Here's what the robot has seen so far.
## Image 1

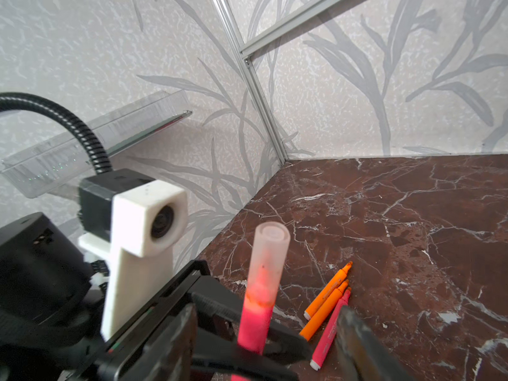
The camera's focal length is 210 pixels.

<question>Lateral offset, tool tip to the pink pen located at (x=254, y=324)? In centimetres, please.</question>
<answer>left 0.3</answer>
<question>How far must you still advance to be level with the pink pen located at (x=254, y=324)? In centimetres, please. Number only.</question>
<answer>0.6</answer>
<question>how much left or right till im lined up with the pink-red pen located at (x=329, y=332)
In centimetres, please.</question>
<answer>right 9.9</answer>
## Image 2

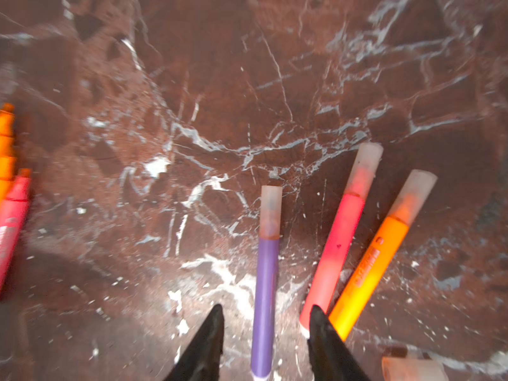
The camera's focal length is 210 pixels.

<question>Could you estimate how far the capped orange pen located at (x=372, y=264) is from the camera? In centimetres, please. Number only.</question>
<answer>14.5</answer>
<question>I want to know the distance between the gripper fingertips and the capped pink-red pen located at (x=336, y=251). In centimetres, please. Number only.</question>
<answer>7.4</answer>
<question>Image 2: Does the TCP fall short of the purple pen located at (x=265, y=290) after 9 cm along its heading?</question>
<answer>no</answer>
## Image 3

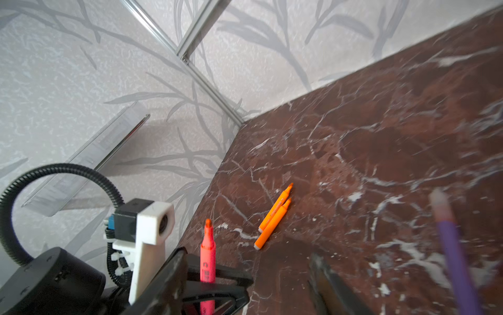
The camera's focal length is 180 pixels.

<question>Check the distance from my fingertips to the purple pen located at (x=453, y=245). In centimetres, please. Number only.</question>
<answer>24.2</answer>
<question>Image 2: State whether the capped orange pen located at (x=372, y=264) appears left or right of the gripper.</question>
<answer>right</answer>
